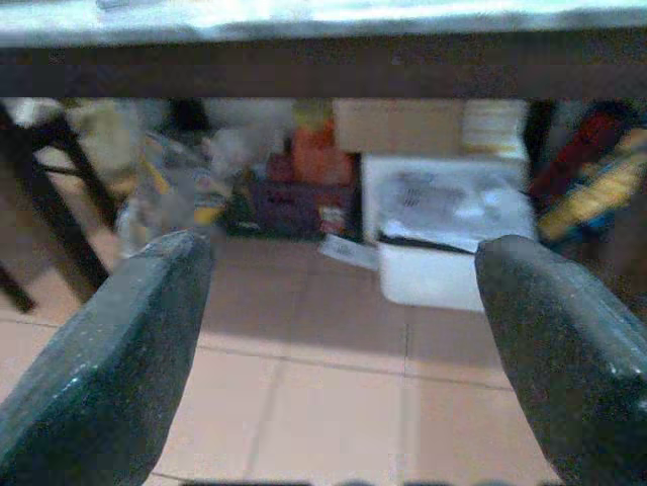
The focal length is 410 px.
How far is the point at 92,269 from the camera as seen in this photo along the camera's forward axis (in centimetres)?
86.1

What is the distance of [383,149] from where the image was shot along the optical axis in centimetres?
97.3

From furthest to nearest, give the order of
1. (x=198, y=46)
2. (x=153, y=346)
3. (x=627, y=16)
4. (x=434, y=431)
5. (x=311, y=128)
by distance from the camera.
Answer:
1. (x=311, y=128)
2. (x=434, y=431)
3. (x=198, y=46)
4. (x=627, y=16)
5. (x=153, y=346)

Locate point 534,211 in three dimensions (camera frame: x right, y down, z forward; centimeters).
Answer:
(49.7, -6.6, 96.2)

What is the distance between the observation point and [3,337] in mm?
999

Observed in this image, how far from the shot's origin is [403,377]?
2.783 ft

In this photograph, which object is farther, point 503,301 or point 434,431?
point 434,431

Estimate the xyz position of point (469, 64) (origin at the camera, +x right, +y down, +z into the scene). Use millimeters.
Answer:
(152, -182, 424)

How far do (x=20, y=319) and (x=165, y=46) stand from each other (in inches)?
36.25

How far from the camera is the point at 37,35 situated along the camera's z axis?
475mm

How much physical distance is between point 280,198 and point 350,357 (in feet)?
1.55

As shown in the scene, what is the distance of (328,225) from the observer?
1151mm

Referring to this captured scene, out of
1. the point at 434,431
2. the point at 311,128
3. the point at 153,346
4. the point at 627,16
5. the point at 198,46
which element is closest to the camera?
the point at 153,346

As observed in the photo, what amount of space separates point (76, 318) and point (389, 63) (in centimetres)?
44.1

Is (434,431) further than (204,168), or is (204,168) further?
(204,168)

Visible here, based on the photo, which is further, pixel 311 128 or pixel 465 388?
pixel 311 128

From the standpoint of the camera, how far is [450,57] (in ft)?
1.39

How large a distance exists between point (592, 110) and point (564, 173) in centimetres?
16.3

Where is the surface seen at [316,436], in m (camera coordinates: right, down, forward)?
(-0.014, 0.376, 0.777)

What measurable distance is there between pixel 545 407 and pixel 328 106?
0.98 metres

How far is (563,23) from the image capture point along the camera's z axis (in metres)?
0.36

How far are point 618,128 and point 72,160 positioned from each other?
54.72 inches

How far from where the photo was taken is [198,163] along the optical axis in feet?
3.51
